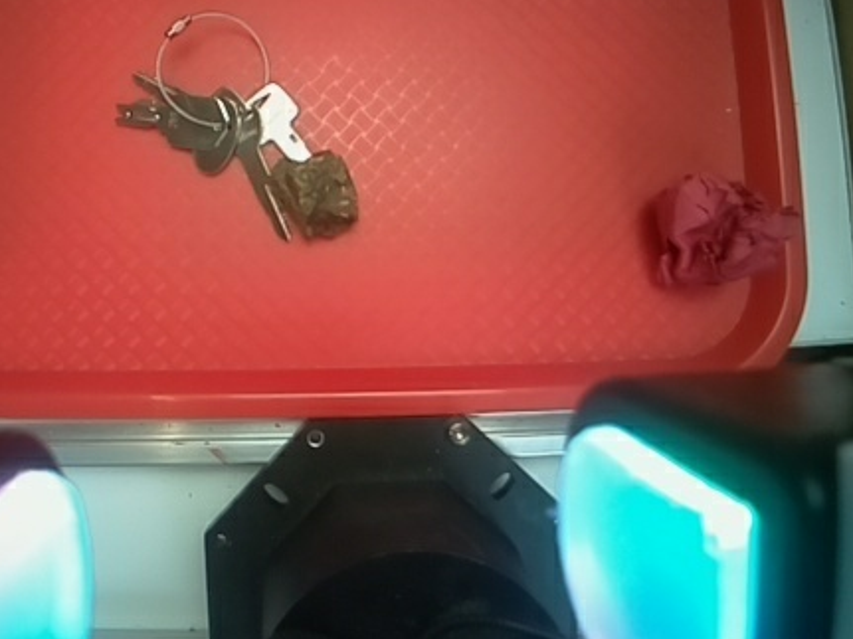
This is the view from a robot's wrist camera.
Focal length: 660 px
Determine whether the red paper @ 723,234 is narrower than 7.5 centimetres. Yes
